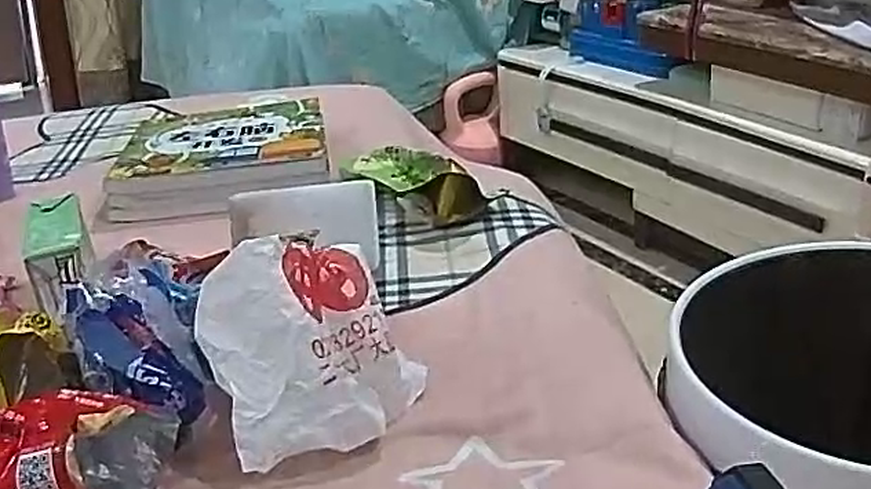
is the white bag at (291, 323) narrow enough for a gripper opening of 11 centimetres? -> yes
camera fixed. does the white bag at (291, 323) move left or right to get centred horizontally? -> right
